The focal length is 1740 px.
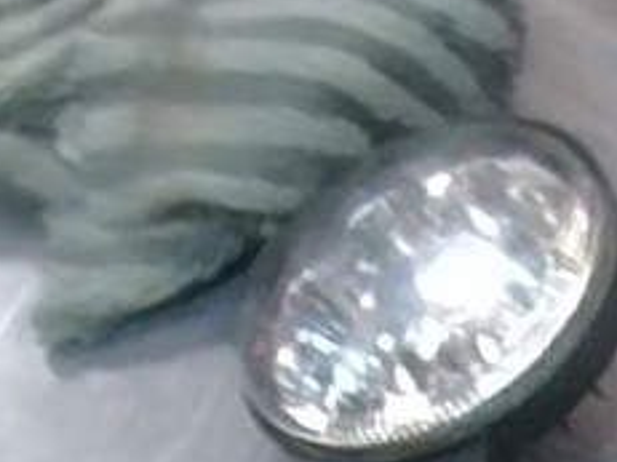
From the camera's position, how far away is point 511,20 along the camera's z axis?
380 mm

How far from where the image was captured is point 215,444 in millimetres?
354

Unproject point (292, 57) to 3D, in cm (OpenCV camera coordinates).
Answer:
(-0.3, -3.6, 36.4)

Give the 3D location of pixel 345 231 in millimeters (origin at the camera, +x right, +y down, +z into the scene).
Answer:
(8, 0, 354)

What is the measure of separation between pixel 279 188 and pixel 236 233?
0.014m

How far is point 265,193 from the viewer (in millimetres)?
360

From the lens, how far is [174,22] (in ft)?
1.245

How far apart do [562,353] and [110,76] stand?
0.126 m

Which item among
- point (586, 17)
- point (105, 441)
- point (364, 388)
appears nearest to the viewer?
point (364, 388)

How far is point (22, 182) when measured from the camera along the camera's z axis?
1.277ft

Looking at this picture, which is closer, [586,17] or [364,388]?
[364,388]

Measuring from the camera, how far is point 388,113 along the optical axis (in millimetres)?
360

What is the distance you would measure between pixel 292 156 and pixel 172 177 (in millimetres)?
26

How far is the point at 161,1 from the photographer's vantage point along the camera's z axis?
0.386 meters

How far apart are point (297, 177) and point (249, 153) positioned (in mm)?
11

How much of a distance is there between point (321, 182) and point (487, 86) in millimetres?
43

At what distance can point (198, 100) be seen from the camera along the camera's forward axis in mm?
365

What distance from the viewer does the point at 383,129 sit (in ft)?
1.179

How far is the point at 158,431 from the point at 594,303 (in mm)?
100

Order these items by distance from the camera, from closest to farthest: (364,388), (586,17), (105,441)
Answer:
(364,388) < (105,441) < (586,17)

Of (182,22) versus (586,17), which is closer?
(182,22)

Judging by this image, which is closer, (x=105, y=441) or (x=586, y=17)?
(x=105, y=441)

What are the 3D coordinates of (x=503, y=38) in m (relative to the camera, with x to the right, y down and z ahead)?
(0.042, -0.042, 0.377)
